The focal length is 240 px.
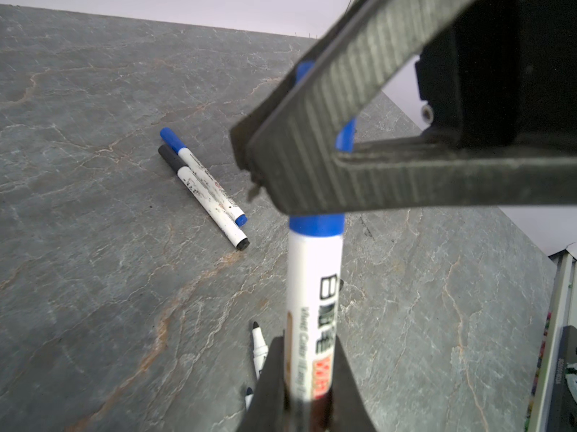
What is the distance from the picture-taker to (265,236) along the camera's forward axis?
0.261 meters

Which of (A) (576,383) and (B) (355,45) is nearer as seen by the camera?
(B) (355,45)

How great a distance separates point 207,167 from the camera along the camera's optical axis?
0.284m

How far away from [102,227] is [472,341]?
401mm

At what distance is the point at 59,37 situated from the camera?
314mm

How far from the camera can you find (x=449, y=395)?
0.235m

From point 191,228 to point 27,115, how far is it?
189 millimetres

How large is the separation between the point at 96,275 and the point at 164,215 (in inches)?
2.68

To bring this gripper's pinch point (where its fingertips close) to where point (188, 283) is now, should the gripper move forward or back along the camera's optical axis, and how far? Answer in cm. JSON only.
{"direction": "forward", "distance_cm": 11.8}

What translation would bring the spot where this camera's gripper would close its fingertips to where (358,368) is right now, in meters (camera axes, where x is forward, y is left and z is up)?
(0.126, -0.060, -0.080)

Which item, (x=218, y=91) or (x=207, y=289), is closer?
(x=207, y=289)

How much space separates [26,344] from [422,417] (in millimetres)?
306

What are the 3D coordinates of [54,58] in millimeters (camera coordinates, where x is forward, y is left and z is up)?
(294, 272, 172)

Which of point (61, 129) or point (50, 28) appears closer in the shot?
point (61, 129)

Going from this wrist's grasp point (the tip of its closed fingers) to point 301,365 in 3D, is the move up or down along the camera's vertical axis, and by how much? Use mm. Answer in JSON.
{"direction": "up", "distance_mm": 16}

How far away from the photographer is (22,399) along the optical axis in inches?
5.95

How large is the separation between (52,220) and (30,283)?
0.049 meters

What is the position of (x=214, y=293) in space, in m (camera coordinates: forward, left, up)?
(0.215, 0.063, -0.063)

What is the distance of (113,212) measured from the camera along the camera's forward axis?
223 mm

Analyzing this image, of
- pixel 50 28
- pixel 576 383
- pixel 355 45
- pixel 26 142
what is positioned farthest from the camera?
pixel 50 28

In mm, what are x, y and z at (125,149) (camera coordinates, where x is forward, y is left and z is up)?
(261, 169, 65)

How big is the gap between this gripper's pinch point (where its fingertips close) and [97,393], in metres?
0.152

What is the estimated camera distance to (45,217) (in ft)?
0.671

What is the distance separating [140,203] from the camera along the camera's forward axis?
9.27 inches

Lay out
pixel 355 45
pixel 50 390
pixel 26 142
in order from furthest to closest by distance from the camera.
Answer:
pixel 26 142
pixel 50 390
pixel 355 45

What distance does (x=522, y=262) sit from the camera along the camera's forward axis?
0.401m

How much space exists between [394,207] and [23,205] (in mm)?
280
